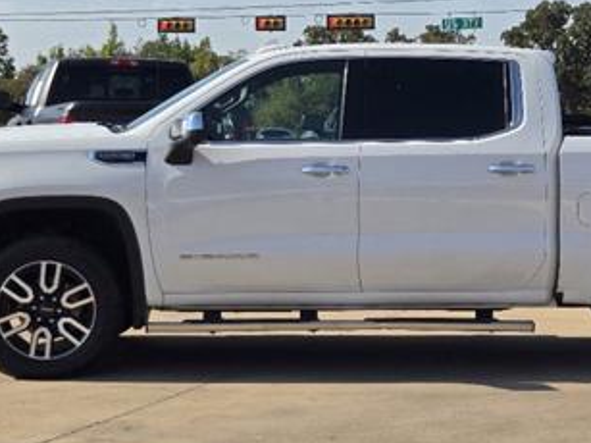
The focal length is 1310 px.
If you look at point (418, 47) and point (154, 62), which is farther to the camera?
point (154, 62)

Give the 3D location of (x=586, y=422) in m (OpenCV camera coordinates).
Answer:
(1.53, 1.06, 6.84)

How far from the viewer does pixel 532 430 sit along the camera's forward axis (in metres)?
6.69

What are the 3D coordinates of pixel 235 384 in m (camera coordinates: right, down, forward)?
(-0.36, 0.99, 8.05)

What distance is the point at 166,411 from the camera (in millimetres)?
7298

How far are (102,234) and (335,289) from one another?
4.95 feet

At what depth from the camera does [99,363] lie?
8.25 metres

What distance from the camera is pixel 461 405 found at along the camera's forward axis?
23.9 feet

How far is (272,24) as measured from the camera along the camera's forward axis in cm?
5911

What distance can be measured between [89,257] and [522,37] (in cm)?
6660

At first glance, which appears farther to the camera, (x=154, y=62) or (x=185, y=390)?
(x=154, y=62)

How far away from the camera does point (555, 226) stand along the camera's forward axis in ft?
25.8

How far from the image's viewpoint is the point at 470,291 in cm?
796

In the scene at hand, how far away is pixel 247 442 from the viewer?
654 cm

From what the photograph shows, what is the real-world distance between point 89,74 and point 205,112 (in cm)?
935

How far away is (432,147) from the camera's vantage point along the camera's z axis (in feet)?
25.9

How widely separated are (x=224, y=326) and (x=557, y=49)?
65.6 metres

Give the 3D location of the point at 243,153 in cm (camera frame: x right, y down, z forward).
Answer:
(-31, -41, 792)

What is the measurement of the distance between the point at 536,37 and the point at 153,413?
6747 cm

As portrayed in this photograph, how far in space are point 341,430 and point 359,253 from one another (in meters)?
1.44
